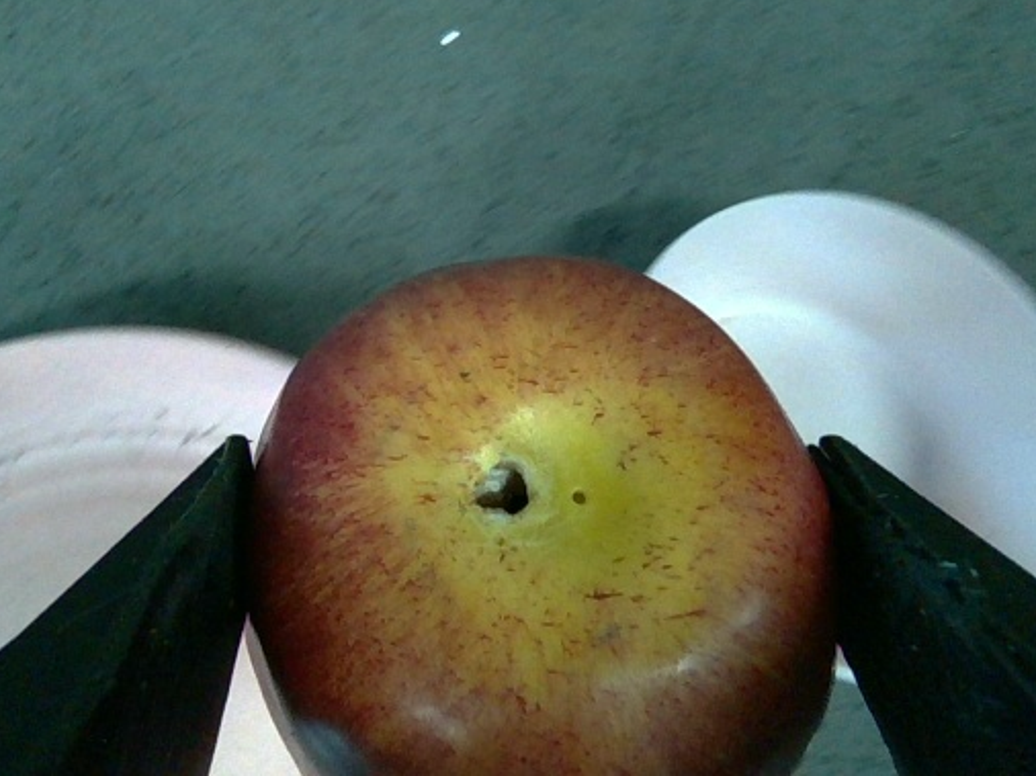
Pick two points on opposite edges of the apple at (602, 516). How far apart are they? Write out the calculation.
Actual span: about 6.3 cm
Edge pixels: (252, 516), (828, 516)
Span in the image = 828 - 252 = 576 px
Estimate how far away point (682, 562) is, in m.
0.079
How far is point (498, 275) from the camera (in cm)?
9.8
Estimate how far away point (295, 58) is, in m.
0.289
